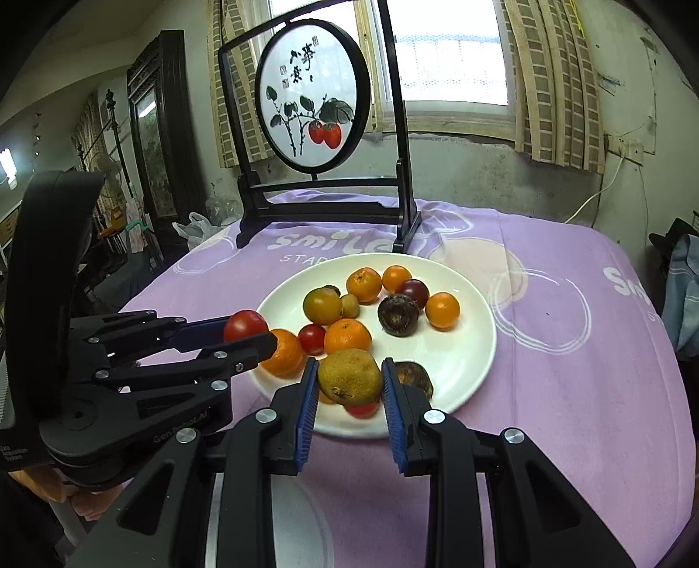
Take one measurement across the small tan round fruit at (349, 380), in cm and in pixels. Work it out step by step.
True span: about 2.5 cm
Edges: (343, 350), (356, 406)
Span in pixels = sqrt((356 - 343)^2 + (406 - 350)^2) = 57 px
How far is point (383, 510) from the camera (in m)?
0.151
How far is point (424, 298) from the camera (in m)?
0.286
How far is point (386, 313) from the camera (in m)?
0.275
